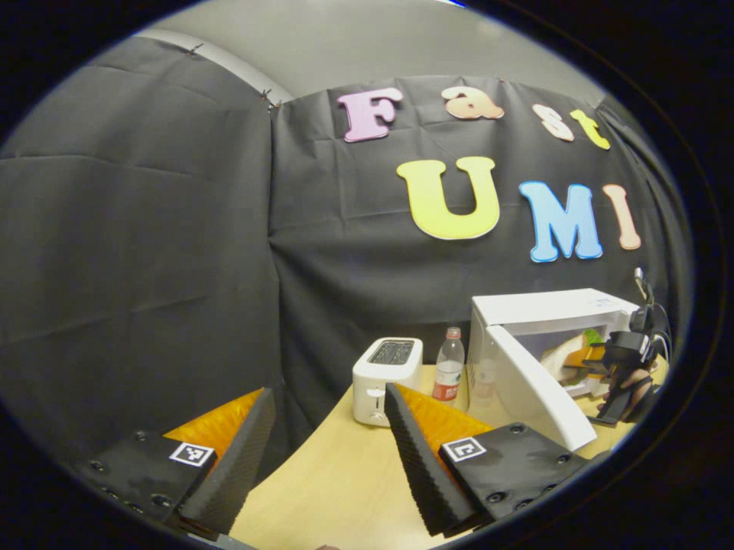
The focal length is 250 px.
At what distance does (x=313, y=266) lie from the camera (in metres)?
0.84

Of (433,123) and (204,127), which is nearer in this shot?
(204,127)

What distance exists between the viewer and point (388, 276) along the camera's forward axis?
2.654 feet

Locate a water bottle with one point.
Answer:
[449,367]

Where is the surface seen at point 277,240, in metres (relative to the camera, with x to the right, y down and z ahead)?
(-0.331, -0.151, 0.865)

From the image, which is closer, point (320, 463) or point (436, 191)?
point (320, 463)

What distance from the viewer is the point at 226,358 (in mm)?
586

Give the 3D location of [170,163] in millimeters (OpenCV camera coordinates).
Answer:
(-511, -360, 435)

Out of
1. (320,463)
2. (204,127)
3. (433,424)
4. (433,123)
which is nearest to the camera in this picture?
(433,424)

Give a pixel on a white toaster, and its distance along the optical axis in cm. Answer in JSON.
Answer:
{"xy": [388, 369], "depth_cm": 46.1}

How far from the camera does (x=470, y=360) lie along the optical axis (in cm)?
61.9

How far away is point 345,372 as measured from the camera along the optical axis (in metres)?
0.87

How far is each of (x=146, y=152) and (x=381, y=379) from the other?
0.85 m

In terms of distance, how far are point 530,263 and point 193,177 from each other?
1107mm

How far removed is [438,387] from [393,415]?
19.30 inches

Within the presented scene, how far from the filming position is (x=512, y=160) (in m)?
0.69

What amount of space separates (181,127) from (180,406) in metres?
0.92

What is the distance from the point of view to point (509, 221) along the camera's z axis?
2.352ft

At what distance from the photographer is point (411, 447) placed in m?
0.08
